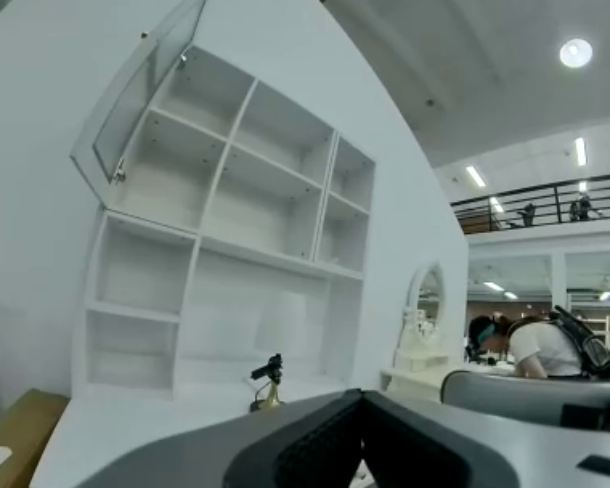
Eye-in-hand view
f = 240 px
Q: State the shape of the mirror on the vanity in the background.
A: The mirror is oval.
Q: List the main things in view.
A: White shelving unit, small black and gold object, oval mirror, bent-over person, black railing, ceiling lights, gripper
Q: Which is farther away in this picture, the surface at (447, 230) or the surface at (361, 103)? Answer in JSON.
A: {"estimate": "surface at (447, 230)"}
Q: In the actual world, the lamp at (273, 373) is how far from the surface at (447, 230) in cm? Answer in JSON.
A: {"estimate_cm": 216.7}
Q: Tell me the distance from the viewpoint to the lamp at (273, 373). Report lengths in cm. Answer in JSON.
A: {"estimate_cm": 69.5}
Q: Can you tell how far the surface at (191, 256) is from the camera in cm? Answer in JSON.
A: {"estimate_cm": 73.4}
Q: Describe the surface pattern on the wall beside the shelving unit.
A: Plain white, no pattern
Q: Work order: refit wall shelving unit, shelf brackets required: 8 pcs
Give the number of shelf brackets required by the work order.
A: 8 pcs
